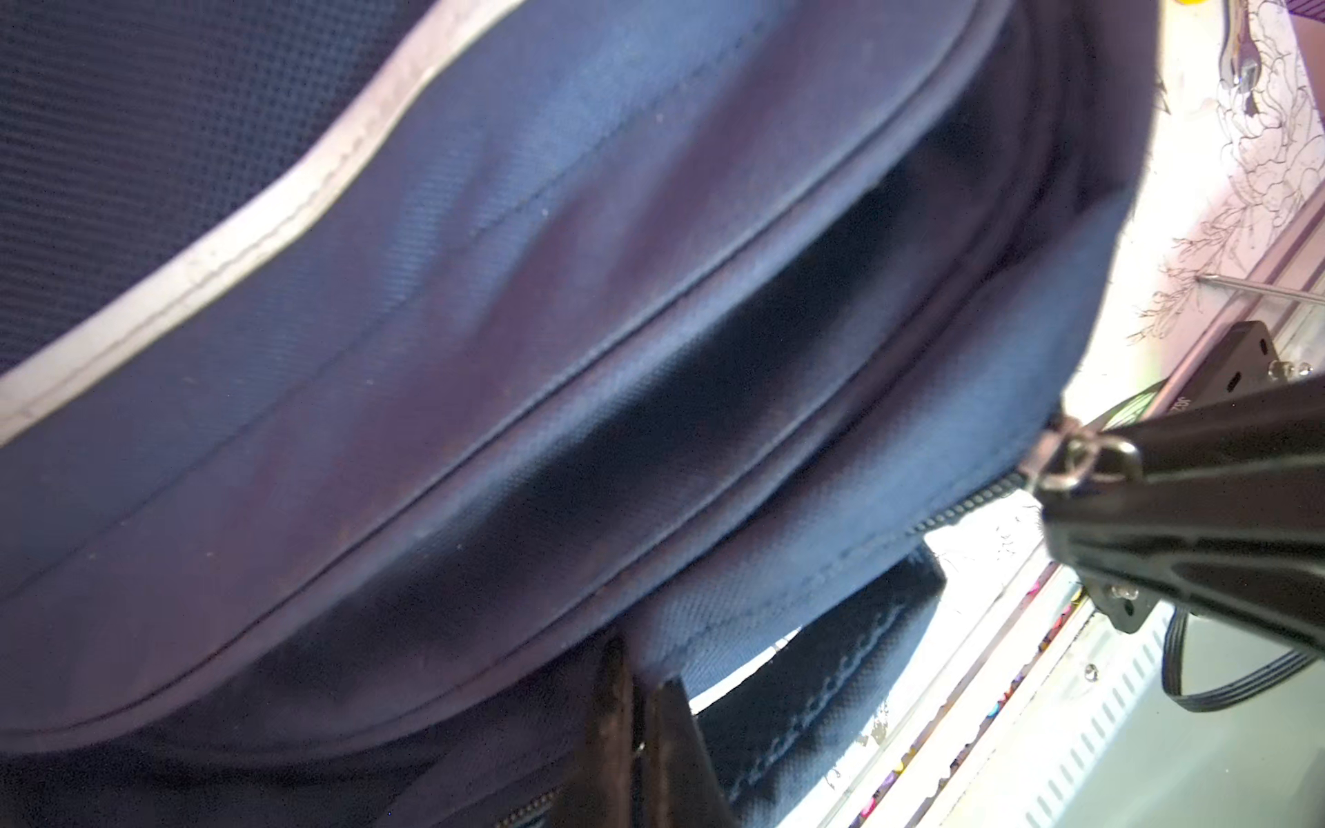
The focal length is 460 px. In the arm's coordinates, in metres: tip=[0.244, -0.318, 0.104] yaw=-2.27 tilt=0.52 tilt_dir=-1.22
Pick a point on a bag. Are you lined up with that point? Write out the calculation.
Bag: at (632, 222)
Where the gripper would land: (565, 534)
Offset right in the image ≈ -0.007 m (measured in the arm's xy plane; from this camera angle, the point appears right of the landing spot)
Offset up in the image ≈ 0.075 m
Image right, in the arm's axes = (cos(yaw), sin(yaw)) = (cos(-2.27), sin(-2.27)) = (-0.644, -0.765)
Image up, in the arm's axes = (-sin(yaw), cos(yaw)) = (0.765, -0.644)
Move = offset right × image right + offset up × image up = -0.007 × (-0.644, -0.765) + 0.075 × (0.765, -0.644) = (0.062, -0.043) m
Target = tip + move = (0.244, -0.318) + (0.062, -0.043) = (0.306, -0.361) m
Distance to move = √(0.062² + (-0.043)²) = 0.075 m
Lined up (within 0.02 m)? 0.075 ≥ 0.02, so no
